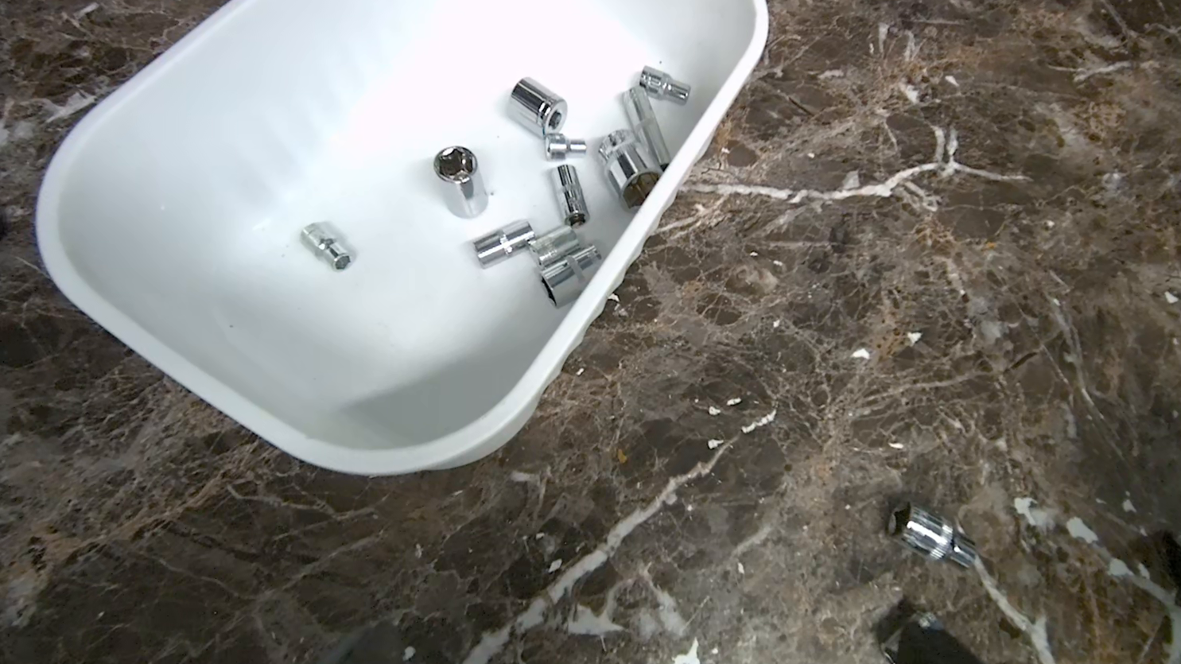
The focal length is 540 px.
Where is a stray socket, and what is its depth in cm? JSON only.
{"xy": [930, 538], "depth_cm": 20.6}
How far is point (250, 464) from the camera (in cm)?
19.8
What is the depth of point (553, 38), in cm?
27.8
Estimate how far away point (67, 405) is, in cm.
19.8
